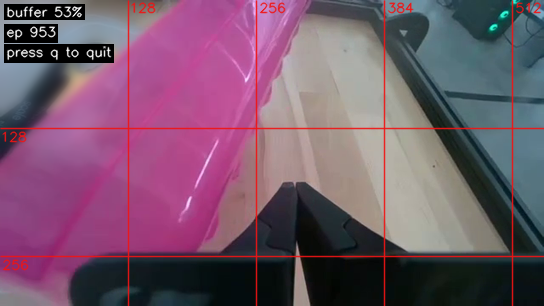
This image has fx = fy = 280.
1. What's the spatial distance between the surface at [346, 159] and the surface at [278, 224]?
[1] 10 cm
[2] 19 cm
[2]
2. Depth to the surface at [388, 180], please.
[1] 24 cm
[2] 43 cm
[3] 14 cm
[1]
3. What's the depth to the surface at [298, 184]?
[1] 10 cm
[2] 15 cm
[1]
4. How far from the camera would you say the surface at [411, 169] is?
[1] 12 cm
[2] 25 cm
[2]
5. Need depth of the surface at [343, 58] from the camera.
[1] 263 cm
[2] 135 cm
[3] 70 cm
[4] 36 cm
[4]
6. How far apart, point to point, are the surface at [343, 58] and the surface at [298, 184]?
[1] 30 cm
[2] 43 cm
[1]
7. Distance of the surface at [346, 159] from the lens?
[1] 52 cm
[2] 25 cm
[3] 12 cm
[2]
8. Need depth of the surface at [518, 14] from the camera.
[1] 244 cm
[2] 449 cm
[1]
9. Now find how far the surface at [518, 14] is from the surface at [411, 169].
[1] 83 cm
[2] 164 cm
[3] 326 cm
[3]
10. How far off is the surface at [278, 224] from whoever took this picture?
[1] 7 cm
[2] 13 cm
[1]
